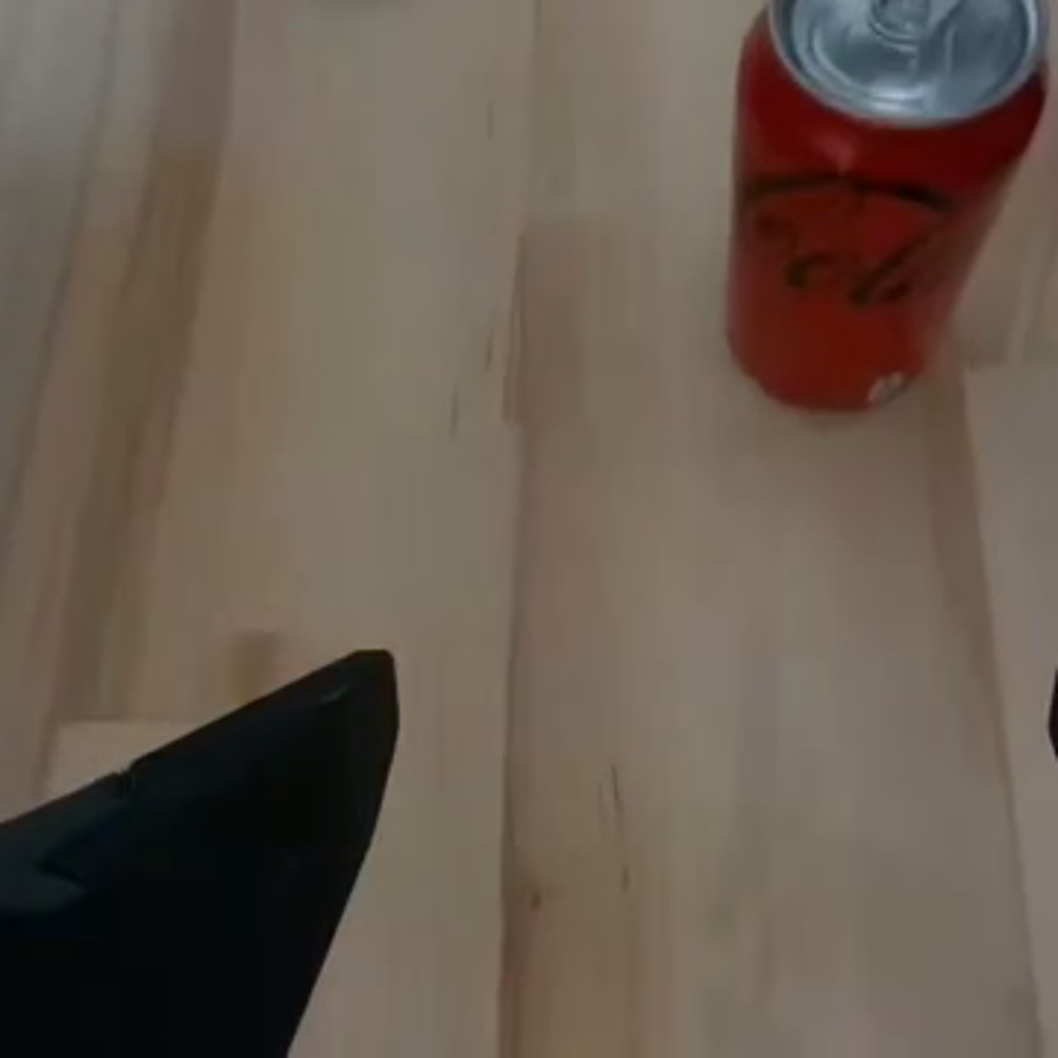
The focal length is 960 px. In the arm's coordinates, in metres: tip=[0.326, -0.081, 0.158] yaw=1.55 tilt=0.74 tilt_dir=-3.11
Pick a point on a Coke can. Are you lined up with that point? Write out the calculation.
Coke can: at (891, 86)
Going straight down, the gripper lands at: (716, 834)
Error right in the picture ≈ 0.036 m
Error up in the picture ≈ 0.130 m
Picture right, in the arm's axes = (cos(yaw), sin(yaw)) = (cos(1.55), sin(1.55)) = (0.021, 1.000)
Picture up, in the arm's axes = (-sin(yaw), cos(yaw)) = (-1.000, 0.021)
Move = error right × picture right + error up × picture up = 0.036 × (0.021, 1.000) + 0.130 × (-1.000, 0.021) = (-0.129, 0.039) m
Goal = tip + move = (0.326, -0.081) + (-0.129, 0.039) = (0.197, -0.042) m
Distance to move = √((-0.129)² + 0.039²) = 0.135 m
Lined up (within 0.02 m)? 0.135 ≥ 0.02, so no
